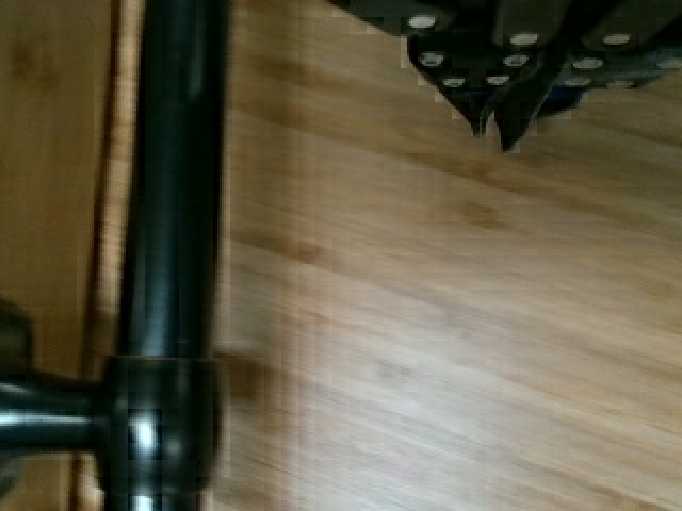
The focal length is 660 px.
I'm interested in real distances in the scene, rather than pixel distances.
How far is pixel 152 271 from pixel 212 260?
0.045 ft

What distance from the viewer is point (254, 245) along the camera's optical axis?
0.23 m

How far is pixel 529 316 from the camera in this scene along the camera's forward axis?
209mm

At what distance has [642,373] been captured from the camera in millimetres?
202

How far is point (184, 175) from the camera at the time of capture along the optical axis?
15.6 centimetres

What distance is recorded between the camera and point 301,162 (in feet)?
0.74

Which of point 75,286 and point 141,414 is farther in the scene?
point 75,286

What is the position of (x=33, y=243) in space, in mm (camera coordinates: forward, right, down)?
(191, -87, -3)

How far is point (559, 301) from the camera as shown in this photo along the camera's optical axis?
0.683 feet

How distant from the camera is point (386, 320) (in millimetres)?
215

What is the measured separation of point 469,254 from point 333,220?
0.154 feet

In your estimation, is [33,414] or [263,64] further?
[263,64]

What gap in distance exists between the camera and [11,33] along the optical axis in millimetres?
181

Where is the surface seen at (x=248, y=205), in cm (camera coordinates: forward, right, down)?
(22.7, -3.2, -1.7)

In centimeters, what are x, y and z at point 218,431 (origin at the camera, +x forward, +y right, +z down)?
(15.3, -2.8, 4.0)

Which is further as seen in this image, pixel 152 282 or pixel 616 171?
pixel 616 171

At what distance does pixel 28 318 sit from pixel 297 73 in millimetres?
117

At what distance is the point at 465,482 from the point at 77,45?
7.31 inches

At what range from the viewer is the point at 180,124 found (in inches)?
6.19

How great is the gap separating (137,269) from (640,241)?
0.15 meters

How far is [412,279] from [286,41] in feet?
0.31
